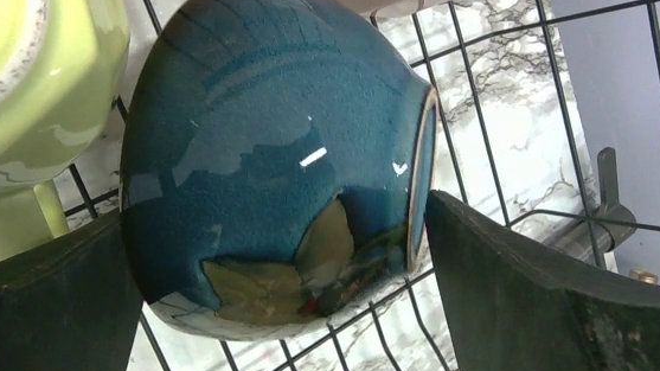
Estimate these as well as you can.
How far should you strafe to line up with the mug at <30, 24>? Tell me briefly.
From here, 4.2 centimeters left.
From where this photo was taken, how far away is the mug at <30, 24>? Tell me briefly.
About 7.8 centimeters from the camera.
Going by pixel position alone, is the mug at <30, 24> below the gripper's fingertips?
No.
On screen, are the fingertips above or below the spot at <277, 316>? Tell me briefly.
The fingertips appear above the spot at <277, 316> in the photo.
